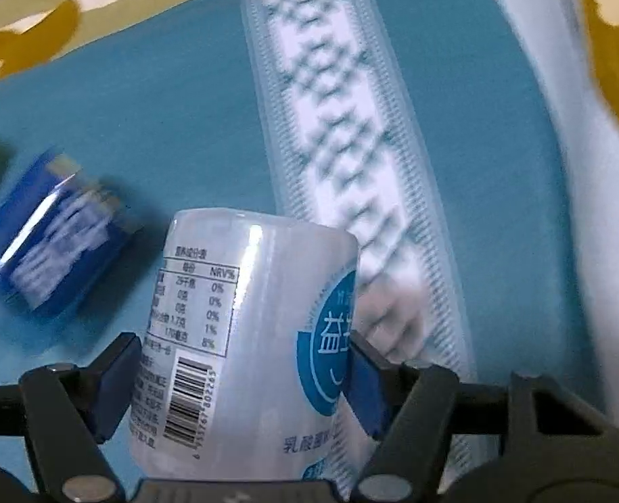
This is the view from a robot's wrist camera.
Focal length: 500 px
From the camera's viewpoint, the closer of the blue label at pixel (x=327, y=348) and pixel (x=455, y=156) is the blue label at pixel (x=327, y=348).
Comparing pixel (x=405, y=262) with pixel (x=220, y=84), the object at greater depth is pixel (x=220, y=84).
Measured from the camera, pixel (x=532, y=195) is 21.8 cm away.
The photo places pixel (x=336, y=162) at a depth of 24.2 cm.
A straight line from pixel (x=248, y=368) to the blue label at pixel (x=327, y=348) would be 2.0 cm long.
